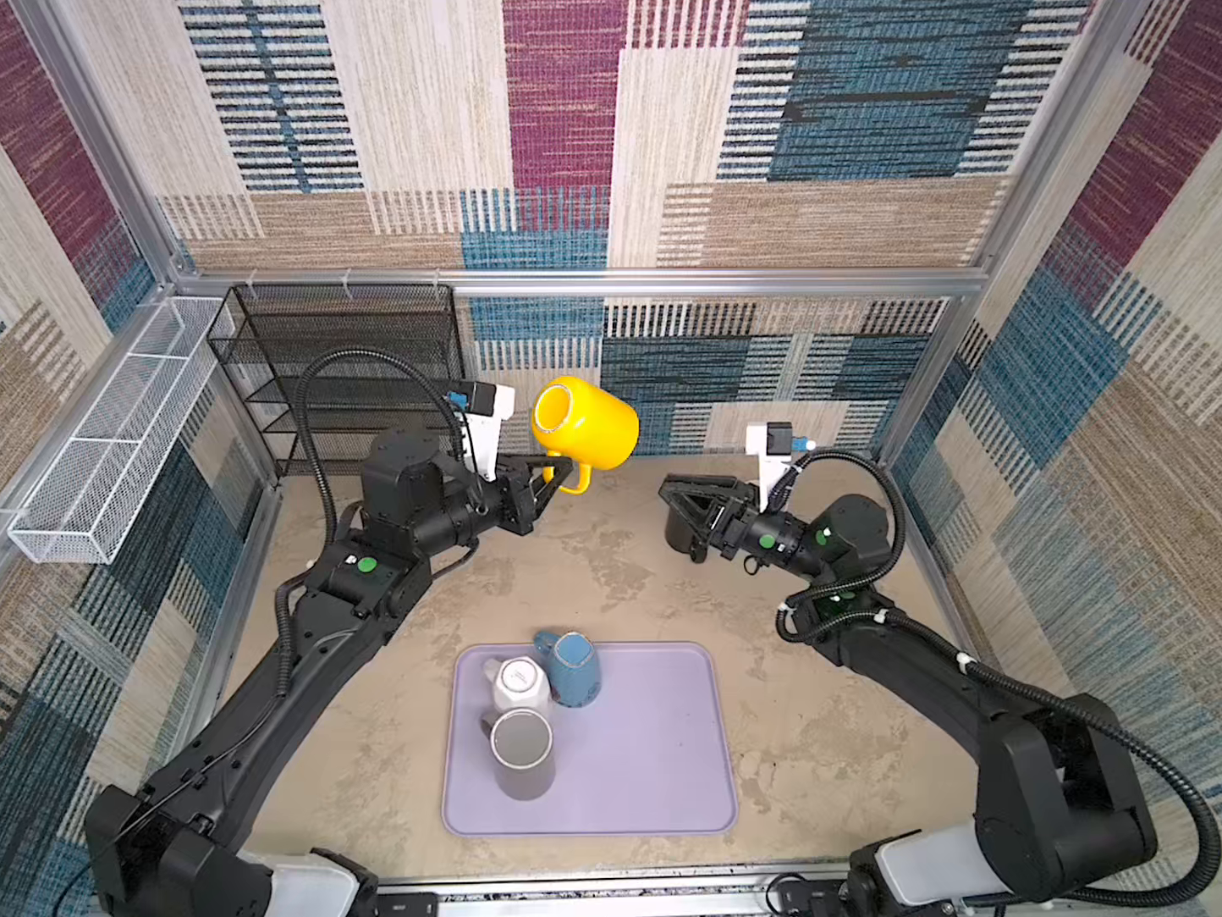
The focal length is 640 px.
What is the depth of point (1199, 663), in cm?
66.3
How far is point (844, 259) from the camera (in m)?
0.967
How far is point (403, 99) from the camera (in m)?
0.782
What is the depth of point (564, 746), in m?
0.905
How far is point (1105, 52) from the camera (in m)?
0.741
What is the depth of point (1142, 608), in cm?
72.7
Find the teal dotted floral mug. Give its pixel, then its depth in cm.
(571, 660), 85.3 cm
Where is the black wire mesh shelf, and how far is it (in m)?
(313, 369), 0.539 m
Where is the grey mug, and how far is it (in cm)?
(520, 739), 78.0 cm
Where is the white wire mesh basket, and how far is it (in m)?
(83, 508), 0.716 m
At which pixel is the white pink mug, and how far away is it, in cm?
(520, 681), 83.2 cm
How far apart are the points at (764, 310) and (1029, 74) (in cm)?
40.6
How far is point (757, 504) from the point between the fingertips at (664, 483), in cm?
10.5
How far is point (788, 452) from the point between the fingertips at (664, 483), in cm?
13.5
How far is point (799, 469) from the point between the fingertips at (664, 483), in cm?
14.2
